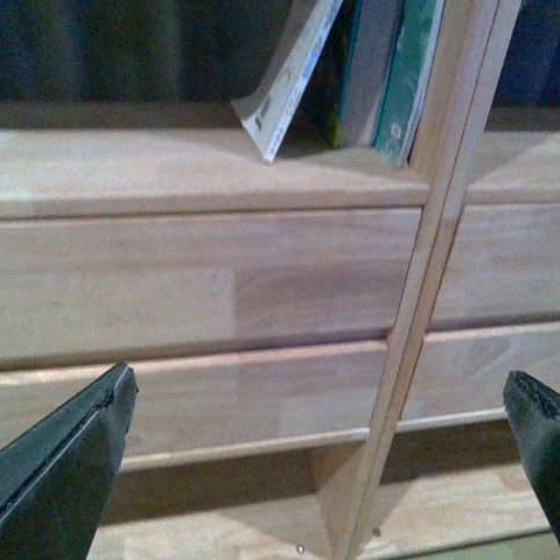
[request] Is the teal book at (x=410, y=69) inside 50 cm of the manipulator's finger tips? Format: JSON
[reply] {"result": true}
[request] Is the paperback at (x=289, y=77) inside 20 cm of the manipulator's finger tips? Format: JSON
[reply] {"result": false}
